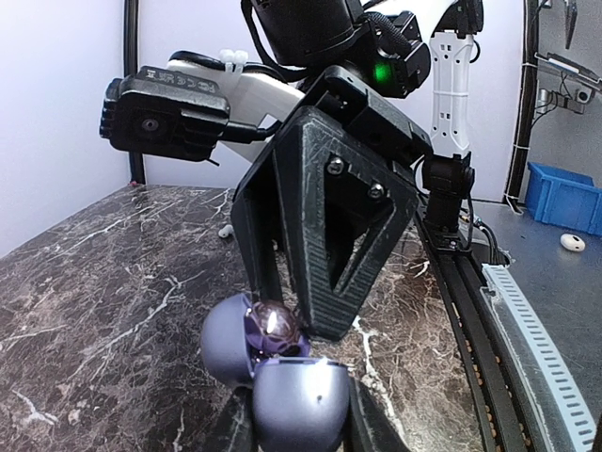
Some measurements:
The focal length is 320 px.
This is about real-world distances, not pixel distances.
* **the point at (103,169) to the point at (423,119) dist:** 801 mm
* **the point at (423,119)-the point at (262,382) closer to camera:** the point at (262,382)
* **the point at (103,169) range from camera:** 727 mm
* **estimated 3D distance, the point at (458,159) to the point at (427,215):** 127 mm
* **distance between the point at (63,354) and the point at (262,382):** 302 mm
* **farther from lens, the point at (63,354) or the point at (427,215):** the point at (427,215)
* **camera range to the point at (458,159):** 450 mm
